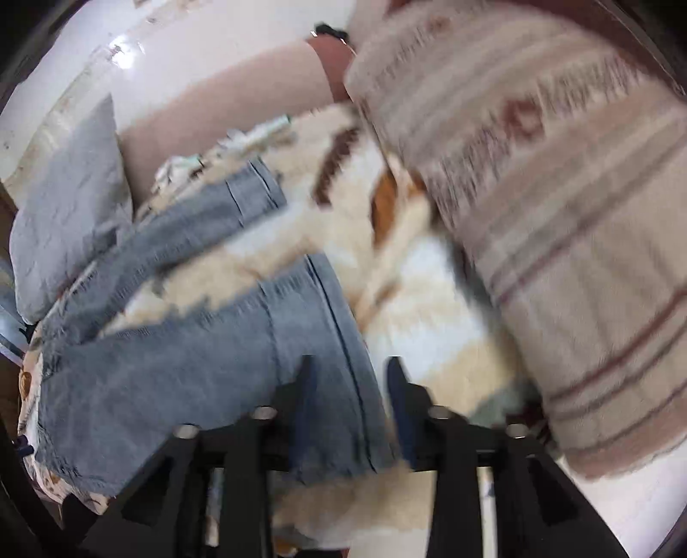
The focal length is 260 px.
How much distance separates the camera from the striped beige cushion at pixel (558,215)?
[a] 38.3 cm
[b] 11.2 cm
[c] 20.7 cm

b

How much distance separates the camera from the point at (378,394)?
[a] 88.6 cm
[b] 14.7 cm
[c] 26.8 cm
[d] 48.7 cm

b

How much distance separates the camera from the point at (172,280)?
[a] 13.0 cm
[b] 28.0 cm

b

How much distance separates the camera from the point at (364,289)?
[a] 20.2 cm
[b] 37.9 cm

a

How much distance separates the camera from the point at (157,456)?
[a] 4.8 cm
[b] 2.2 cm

a

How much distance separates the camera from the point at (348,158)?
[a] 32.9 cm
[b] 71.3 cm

a

